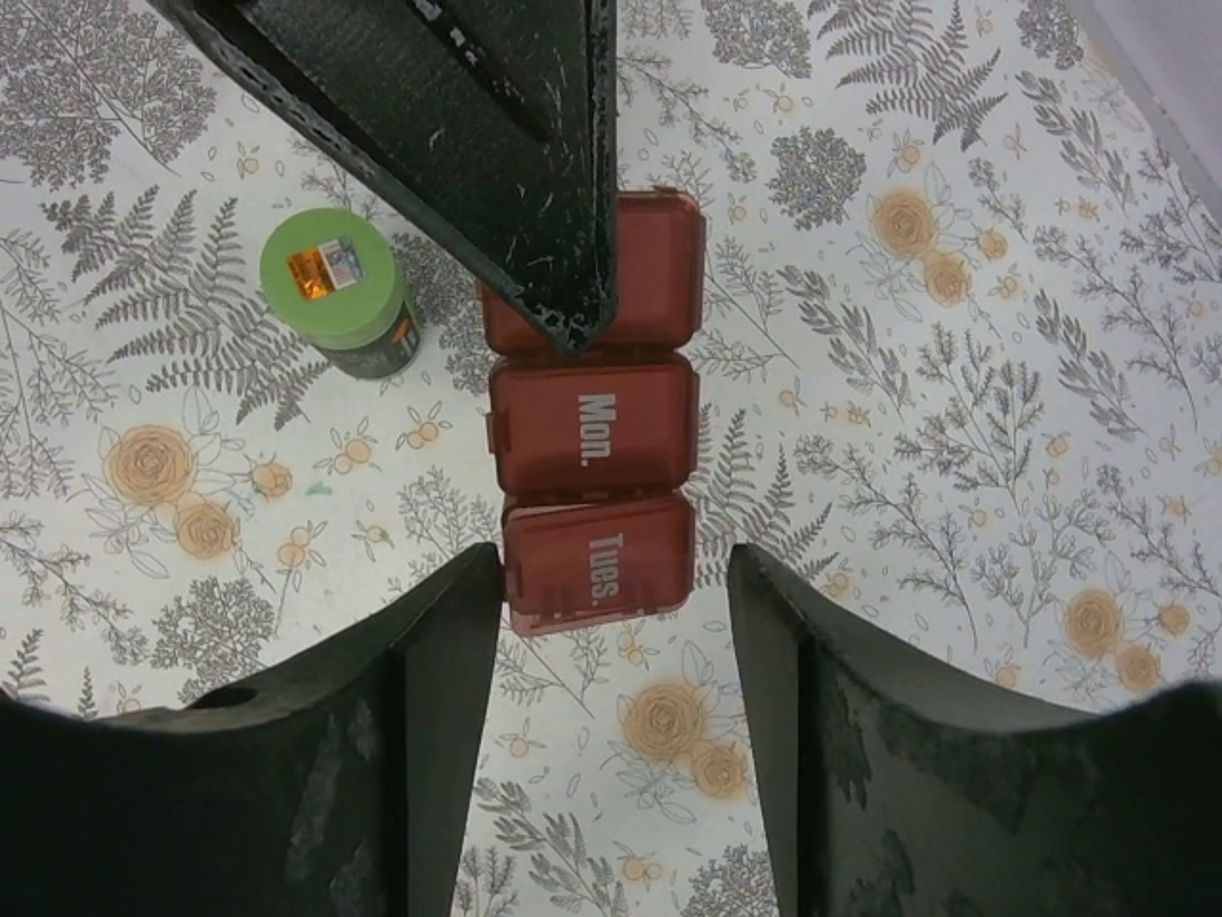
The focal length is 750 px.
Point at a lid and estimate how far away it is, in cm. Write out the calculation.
Pixel: (329, 272)
Opposite edges: (286, 324), (379, 231)
Size in the image = √((379 − 286)² + (324 − 231)²) = 132 px
Physical size ≈ 5.0 cm
Distance = focal length × physical size / size in the image = 750 × 5.0 / 132 = 28.4 cm
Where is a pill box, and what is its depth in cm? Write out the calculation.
Pixel: (587, 564)
Opposite edges: (506, 573), (694, 556)
Size in the image = √((694 − 506)² + (573 − 556)²) = 189 px
Physical size ≈ 3.9 cm
Distance = focal length × physical size / size in the image = 750 × 3.9 / 189 = 15.5 cm
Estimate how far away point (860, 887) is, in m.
0.074
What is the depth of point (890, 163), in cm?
43.7
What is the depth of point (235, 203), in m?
0.378
